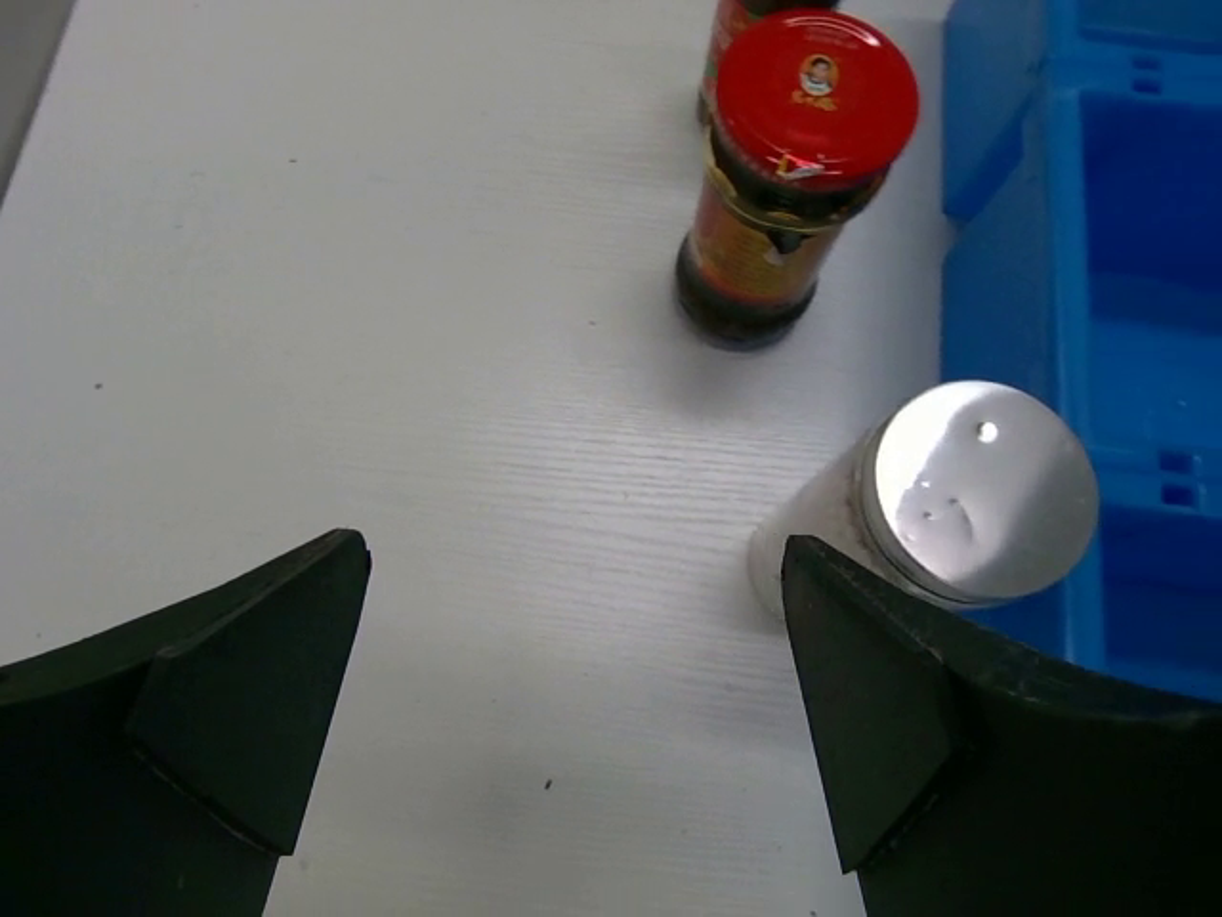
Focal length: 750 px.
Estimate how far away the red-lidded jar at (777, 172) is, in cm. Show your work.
Physical size: about 5.6 cm
Edges: (709, 132), (852, 217)
Apparent size = sqrt((852 - 709)^2 + (217 - 132)^2) = 166 px
Depth = focal length * physical size / apparent size = 750 * 5.6 / 166 = 25.3 cm
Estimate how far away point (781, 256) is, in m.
0.277
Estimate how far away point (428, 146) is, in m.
0.386
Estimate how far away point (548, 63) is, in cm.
40.0
